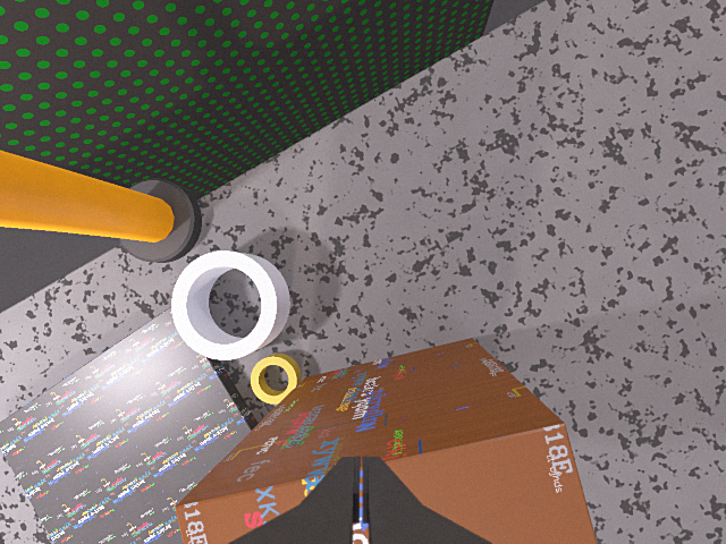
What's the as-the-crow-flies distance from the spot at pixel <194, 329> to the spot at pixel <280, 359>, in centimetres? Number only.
9

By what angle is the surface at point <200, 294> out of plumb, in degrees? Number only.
0

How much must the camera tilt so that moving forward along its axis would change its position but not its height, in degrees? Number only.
84

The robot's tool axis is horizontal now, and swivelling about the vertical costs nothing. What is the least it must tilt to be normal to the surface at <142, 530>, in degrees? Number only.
90

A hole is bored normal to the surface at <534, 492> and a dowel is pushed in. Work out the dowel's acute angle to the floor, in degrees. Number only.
90

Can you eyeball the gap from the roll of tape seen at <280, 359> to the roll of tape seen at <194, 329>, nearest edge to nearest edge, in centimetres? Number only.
1

